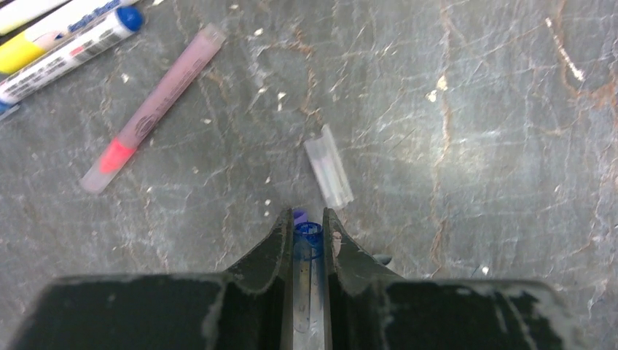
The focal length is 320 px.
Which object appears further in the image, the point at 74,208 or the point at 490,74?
the point at 74,208

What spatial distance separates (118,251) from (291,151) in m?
0.14

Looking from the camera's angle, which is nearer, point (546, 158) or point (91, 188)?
point (546, 158)

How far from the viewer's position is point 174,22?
0.503 ft

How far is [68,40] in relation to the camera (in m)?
0.15

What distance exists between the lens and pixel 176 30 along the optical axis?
0.15 meters

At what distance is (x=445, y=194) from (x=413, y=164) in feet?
0.08

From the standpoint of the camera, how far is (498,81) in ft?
0.48

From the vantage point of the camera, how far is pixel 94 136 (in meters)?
0.18

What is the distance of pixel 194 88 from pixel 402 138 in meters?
0.11

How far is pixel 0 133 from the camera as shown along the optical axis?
0.18 m

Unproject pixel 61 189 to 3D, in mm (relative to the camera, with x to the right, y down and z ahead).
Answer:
(-157, 8, 194)

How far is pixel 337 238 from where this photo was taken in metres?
0.10

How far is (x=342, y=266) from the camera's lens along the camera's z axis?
0.08m

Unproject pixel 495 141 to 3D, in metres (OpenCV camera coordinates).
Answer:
(0.091, -0.017, 0.157)

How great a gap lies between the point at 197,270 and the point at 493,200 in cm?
18.3

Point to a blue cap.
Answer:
(307, 237)

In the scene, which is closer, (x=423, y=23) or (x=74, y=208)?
(x=423, y=23)
